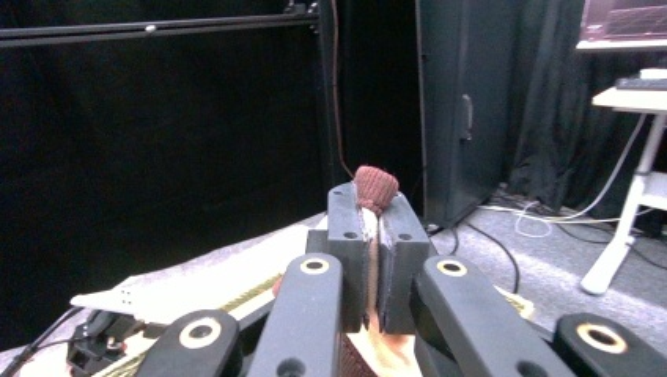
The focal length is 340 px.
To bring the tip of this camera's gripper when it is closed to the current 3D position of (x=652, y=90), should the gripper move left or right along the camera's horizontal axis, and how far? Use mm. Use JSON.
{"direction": "right", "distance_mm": 1002}

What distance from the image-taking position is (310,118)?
1.613 m

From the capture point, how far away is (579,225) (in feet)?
5.527

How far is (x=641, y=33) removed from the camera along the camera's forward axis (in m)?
1.257

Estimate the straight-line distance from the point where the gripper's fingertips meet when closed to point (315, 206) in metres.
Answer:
1.681

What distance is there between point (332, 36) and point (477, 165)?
0.924 m

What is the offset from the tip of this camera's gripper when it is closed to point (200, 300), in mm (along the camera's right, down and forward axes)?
(-233, 182, 467)

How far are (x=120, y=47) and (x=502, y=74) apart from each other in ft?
5.197

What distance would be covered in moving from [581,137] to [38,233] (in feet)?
7.396

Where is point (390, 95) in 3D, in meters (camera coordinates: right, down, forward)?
(0.248, -0.397, 1.431)

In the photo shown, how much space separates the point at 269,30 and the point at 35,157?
2.998 ft

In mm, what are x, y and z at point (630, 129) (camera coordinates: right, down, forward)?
(1299, -261, 1475)

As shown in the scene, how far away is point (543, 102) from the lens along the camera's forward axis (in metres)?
1.729

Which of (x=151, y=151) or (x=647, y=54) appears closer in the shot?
(x=151, y=151)

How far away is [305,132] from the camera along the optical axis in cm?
161.9

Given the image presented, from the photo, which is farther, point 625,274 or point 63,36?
point 625,274

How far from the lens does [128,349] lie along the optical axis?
0.406m

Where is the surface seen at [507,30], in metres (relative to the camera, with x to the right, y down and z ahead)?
(0.792, -0.719, 1.530)

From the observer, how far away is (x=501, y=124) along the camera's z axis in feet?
5.764

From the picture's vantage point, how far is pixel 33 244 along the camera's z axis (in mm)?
1089

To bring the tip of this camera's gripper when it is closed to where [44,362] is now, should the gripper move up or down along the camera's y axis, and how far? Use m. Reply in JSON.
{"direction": "down", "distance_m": 0.235}

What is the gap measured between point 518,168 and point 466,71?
32.81 inches

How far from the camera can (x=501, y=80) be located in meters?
1.614

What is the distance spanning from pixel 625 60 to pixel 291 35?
1.398 m

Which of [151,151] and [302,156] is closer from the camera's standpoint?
[151,151]

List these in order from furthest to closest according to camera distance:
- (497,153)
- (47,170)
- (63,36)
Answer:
1. (497,153)
2. (47,170)
3. (63,36)

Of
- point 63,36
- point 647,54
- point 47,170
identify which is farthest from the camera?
point 647,54
